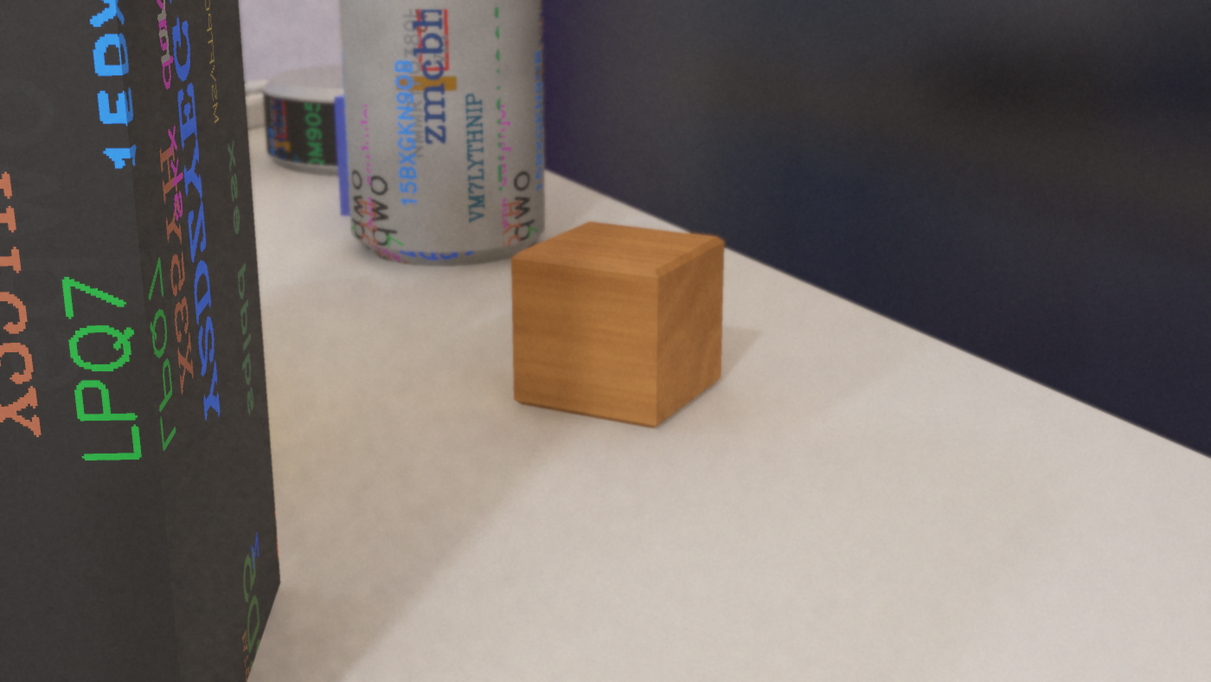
For this image, determine the depth of the surface at 929,663. Measure in centimeters. The depth is 24.0 cm.
Which one's further back, the cube at 617,321 or the surface at 235,375? I'd go with the cube at 617,321.
Given the surface at 1168,399 and the surface at 254,298, return the one closer to the camera. Pretty sure it's the surface at 254,298.
Which is nearer to the camera, would you say: the surface at 570,582 or the surface at 312,38? The surface at 570,582.
Guess how far the surface at 442,153 is from the lens. Measure in centimeters. 45.6 cm from the camera.
The cube at 617,321 from the surface at 235,375, distance in centimeters? Approximately 12.1 cm.
